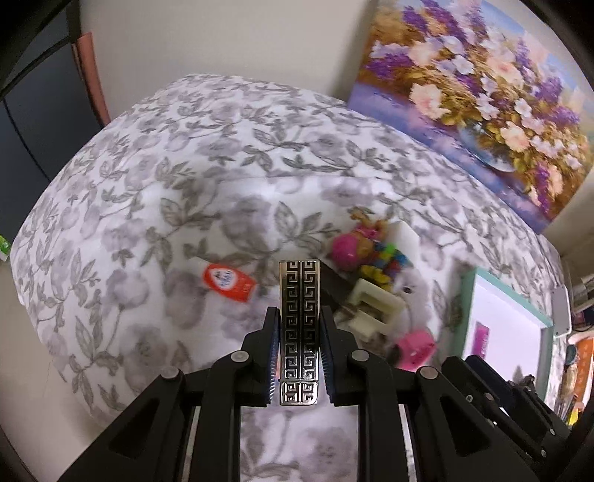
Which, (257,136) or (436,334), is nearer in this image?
(436,334)

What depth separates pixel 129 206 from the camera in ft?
0.808

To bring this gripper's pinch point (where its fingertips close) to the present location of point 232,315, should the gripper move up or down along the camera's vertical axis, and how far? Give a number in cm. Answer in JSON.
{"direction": "down", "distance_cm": 2.3}

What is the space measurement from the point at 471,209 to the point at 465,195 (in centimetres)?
3.2

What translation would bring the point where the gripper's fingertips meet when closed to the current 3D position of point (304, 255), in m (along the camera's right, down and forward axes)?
(0.010, -0.034, 0.112)

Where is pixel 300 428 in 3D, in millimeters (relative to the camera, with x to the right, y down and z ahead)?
(4, 159, 165)

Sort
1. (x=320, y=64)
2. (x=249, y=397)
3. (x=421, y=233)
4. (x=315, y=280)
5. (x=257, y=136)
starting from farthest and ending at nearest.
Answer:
(x=320, y=64), (x=257, y=136), (x=421, y=233), (x=315, y=280), (x=249, y=397)

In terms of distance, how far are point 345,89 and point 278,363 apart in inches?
21.88

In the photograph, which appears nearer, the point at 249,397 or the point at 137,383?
the point at 249,397

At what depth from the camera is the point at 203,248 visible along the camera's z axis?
9.15 inches

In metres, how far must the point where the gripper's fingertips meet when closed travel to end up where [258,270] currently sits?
0.107

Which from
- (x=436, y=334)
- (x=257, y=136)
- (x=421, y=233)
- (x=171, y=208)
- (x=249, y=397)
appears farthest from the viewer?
(x=257, y=136)

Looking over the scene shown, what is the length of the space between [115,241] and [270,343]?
0.264m

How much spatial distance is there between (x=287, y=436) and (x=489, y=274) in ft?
1.010

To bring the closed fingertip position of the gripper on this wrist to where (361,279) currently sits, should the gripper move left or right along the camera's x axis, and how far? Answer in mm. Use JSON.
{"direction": "right", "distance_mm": 61}

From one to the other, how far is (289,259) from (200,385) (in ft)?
0.592

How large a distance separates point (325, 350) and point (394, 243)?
0.553 ft

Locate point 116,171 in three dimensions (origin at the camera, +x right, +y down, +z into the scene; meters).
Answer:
(-0.301, -0.141, 0.274)

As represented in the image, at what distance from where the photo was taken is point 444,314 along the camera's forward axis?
22.7 centimetres

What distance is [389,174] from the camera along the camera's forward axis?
0.316 metres

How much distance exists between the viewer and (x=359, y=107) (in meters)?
0.388

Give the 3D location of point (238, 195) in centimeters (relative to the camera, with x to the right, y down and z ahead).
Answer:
(-7.0, -7.3, 26.5)

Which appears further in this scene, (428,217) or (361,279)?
(428,217)

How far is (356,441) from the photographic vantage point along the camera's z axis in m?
0.161

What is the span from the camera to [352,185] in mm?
285

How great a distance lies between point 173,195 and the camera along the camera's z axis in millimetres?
258

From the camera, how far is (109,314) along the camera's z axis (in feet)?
0.607
